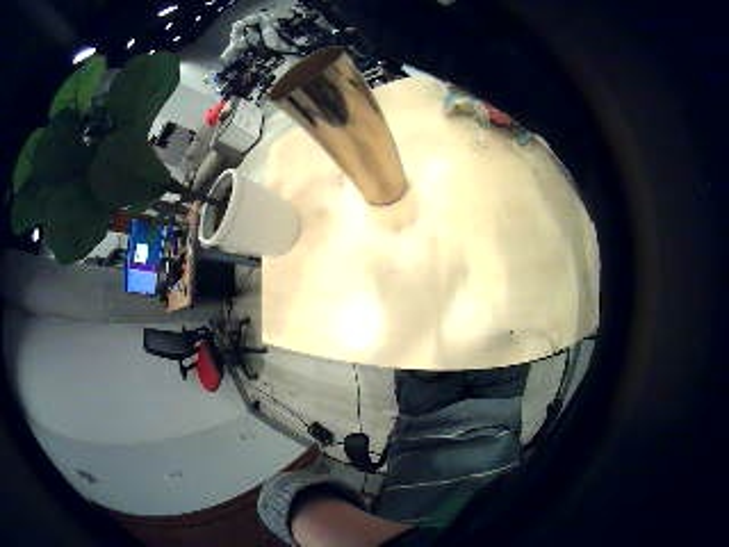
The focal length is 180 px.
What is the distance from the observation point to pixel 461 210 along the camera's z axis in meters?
0.261

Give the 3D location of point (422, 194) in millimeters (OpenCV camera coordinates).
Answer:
(227, -173, 306)

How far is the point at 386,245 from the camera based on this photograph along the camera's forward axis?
35.2 centimetres

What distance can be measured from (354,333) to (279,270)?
28.1 centimetres

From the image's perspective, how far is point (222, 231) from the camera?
329mm

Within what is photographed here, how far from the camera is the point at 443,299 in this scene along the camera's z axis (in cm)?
28.3

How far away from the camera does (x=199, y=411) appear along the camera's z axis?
1.273 m

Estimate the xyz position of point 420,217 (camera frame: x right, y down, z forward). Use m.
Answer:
(0.217, -0.123, 0.311)

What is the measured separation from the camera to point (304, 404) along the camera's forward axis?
1.372 meters

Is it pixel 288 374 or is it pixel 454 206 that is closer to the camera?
pixel 454 206

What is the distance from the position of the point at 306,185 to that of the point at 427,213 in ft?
1.121

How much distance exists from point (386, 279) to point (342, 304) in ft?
0.369

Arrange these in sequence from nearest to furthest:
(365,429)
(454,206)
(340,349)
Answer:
1. (454,206)
2. (340,349)
3. (365,429)

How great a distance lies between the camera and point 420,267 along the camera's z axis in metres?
0.311

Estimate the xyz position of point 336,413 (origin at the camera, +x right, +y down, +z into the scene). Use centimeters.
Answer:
(19.2, 109.8, 120.9)

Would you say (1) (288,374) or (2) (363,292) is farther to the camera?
(1) (288,374)

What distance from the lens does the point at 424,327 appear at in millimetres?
299

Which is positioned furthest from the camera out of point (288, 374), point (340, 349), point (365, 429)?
point (288, 374)

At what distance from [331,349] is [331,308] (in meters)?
0.100

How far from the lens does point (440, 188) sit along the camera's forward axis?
283mm

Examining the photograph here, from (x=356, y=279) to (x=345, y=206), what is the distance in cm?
18.1

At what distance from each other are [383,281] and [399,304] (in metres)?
0.057
